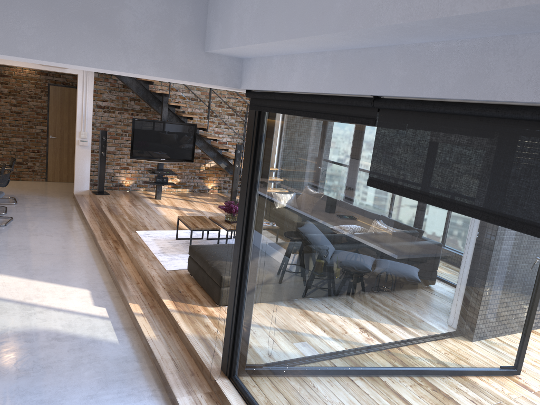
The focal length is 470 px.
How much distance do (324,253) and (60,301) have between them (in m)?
3.43

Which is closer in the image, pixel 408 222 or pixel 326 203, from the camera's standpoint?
pixel 408 222

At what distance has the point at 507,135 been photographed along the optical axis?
1419 mm

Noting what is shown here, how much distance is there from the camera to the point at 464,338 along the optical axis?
5.47 feet

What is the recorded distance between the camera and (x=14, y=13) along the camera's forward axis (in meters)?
2.31

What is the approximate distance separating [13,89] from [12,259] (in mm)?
5485

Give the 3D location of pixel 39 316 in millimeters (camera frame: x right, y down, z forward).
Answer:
(-2173, 1003, 4404)

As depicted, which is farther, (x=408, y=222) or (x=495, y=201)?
(x=408, y=222)

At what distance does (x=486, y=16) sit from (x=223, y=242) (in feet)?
19.0

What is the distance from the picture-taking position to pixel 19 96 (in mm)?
9774

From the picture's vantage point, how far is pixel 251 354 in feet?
10.4

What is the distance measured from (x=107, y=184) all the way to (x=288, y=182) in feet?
24.2

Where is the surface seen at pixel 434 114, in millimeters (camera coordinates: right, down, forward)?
(586, -339, 1667)

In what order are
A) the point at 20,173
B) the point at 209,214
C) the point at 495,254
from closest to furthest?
the point at 495,254 → the point at 209,214 → the point at 20,173

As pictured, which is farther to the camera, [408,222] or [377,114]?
[377,114]

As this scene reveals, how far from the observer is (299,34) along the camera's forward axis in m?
1.85

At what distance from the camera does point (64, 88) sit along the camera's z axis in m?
10.1

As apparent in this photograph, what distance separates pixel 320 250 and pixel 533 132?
50.7 inches

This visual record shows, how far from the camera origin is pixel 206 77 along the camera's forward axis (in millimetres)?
2834

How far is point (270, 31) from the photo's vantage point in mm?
2065

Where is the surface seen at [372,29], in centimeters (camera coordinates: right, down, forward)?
(33, -58, 150)

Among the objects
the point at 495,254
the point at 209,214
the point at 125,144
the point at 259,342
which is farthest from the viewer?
the point at 125,144

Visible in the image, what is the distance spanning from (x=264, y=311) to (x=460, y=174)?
1.76 meters
